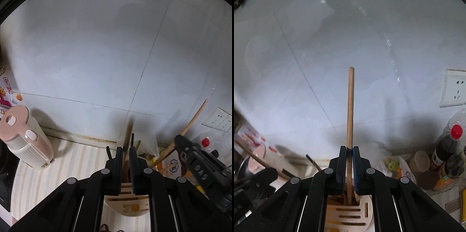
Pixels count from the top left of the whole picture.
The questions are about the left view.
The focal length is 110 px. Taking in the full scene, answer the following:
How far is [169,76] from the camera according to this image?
21.9 cm

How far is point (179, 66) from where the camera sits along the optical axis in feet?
0.641

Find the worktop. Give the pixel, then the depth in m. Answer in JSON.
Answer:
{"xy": [80, 160], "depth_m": 0.421}

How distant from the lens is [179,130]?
36.7 cm

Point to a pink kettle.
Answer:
[23, 137]

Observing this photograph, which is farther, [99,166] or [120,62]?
[99,166]

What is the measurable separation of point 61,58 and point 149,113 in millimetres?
286

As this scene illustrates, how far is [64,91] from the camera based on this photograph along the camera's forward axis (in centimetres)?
28.0

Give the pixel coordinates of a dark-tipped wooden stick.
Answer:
(128, 135)

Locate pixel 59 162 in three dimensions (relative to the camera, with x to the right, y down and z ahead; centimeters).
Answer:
(-24.9, 19.5, 39.2)

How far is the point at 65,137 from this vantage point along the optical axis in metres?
0.452

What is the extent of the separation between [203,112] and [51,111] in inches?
21.06

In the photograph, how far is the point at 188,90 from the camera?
0.777 ft

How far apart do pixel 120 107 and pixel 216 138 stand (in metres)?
0.484

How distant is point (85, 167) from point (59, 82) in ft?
1.105

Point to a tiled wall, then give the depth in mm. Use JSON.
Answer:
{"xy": [106, 62], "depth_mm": 215}

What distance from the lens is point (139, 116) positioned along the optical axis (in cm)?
33.0

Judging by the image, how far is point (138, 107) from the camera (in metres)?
0.304

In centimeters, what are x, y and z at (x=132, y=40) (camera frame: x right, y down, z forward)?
(2.9, -14.6, 17.2)

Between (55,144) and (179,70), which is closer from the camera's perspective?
(179,70)

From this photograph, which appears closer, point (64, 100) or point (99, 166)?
point (64, 100)
